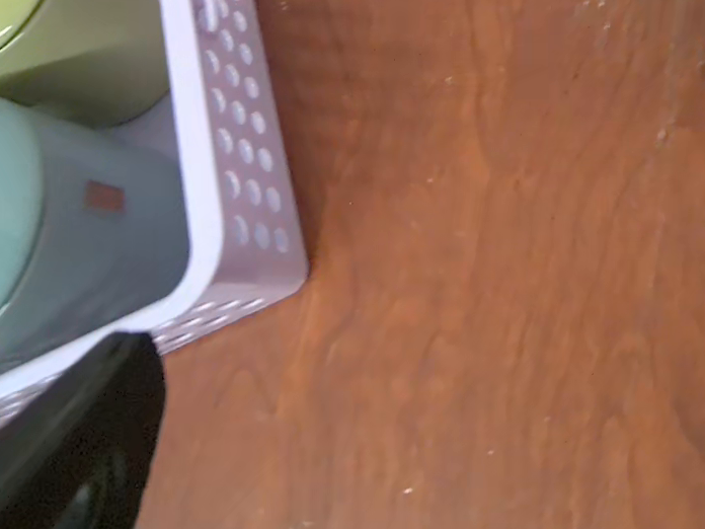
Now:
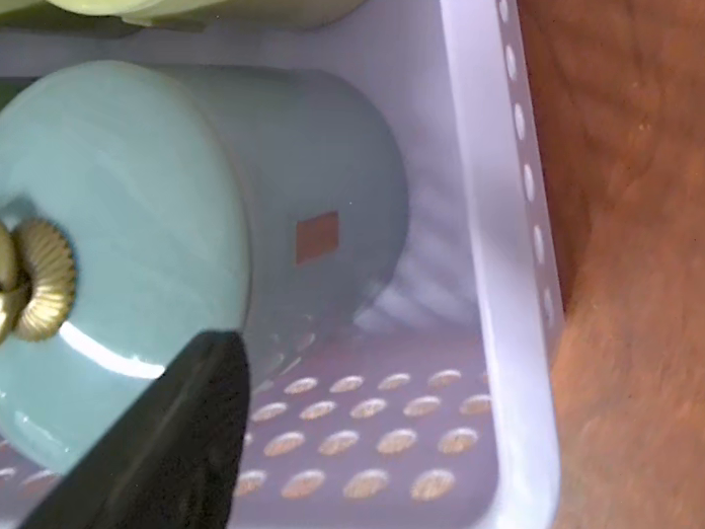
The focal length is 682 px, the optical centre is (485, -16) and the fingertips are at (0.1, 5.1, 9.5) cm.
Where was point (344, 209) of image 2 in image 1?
[129, 191]
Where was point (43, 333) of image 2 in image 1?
out of view
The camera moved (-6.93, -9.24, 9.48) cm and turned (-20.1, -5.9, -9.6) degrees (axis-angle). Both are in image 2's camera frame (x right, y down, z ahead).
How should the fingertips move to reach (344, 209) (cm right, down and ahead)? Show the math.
Match in image 1: (129, 191)
Lens distortion: small
Without the rotation = (129, 191) rotated by (20.1, 5.9, 9.6) degrees = (215, -109)
Disparity in y = -109 - 209 = -318 px
Pixels from centre = -109 - (-16) = -93 px
Depth = (focal length · move down - pixels from centre · move ahead) / disparity = (682 · (-9.24) - (-93) · 9.48) / (-318) = (-6301.68 - (-881.64)) / (-318) = -5420.04 / (-318) = 17.0 cm
Right of the camera ≈ -3.5 cm
Down from the camera ≈ 5.2 cm
Offset = (right, down, depth) - fingertips = (-3.5, 5.2, 17.0) - (0.1, 5.1, 9.5) = (-3.6, 0.1, 7.5) cm
Between the fingers? no
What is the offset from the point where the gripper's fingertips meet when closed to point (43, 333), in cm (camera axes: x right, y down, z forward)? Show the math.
Match in image 1: out of view, so can't triangulate
Depth by eye ≈ 13.3 cm
Right of the camera ≈ -8.6 cm
Down from the camera ≈ 6.4 cm
Offset = (right, down, depth) - fingertips = (-8.6, 6.4, 13.3) - (0.1, 5.1, 9.5) = (-8.7, 1.3, 3.8) cm
Between the fingers? no
